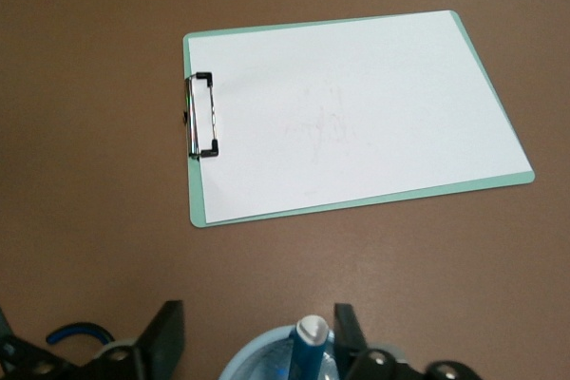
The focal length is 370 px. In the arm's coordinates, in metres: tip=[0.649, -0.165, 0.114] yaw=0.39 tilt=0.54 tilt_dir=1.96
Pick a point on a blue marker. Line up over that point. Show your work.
Blue marker: at (306, 365)
Spot straight below the gripper: (270, 333)
Error right in the image: about 0.021 m
Error up in the image: about -0.018 m
Image right, in the arm's axes = (cos(yaw), sin(yaw)) = (cos(0.39), sin(0.39)) = (0.925, 0.380)
Image up, in the arm's axes = (-sin(yaw), cos(yaw)) = (-0.380, 0.925)
Move = error right * image right + error up * image up = 0.021 * (0.925, 0.380) + (-0.018) * (-0.380, 0.925) = (0.026, -0.009) m
Target = tip + move = (0.649, -0.165) + (0.026, -0.009) = (0.675, -0.174) m
Length of the move = sqrt(0.026^2 + (-0.009)^2) = 0.028 m
Lined up before moving (within 0.02 m)? 0.028 >= 0.02, so no
